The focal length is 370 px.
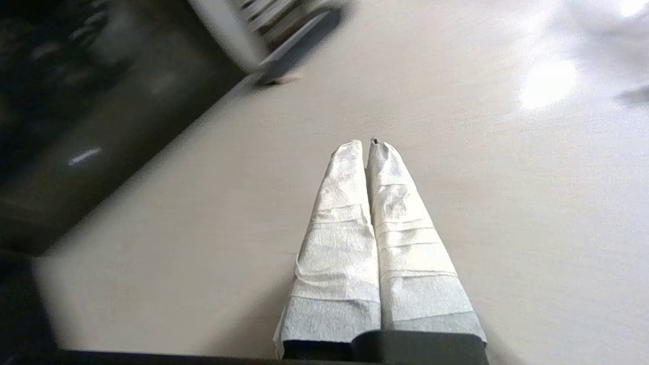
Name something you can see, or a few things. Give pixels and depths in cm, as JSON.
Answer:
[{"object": "microwave", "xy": [72, 98], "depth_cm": 37.1}]

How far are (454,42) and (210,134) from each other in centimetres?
36.3

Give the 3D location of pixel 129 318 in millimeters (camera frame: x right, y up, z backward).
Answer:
(-250, -173, -474)

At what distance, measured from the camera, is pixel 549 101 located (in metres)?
0.42

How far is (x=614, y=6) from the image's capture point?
17.55 inches

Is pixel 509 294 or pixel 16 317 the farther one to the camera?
pixel 16 317

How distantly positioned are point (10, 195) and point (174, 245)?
0.599ft

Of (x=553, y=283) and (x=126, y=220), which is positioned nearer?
(x=553, y=283)

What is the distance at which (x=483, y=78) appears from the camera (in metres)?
0.46

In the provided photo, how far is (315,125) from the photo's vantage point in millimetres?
495

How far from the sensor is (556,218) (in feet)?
1.24

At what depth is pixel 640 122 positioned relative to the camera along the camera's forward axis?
15.45 inches

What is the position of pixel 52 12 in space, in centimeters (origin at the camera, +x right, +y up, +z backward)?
(-23.7, 14.8, -31.8)

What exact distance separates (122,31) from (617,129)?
0.53 meters

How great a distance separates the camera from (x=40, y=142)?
0.38 meters

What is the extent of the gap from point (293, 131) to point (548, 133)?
0.31m

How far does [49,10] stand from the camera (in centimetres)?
31.6
